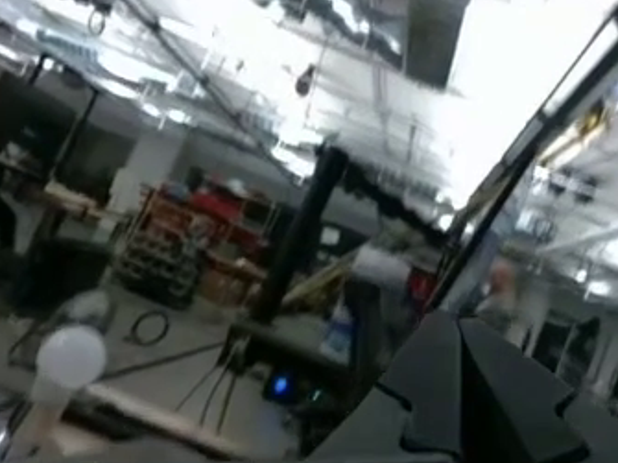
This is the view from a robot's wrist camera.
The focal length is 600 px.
The range offset of the point at [604, 176] beyond the point at [587, 439] is 14.8 feet.
Measured point to point, the point at [548, 194] and the point at [569, 257] are 1.8 feet apart.
distance from the point at [587, 439] to the point at [604, 176] is roughly 16.8 feet
As the crow flies, the point at [163, 74] to the point at [106, 71] is 1.4 feet.
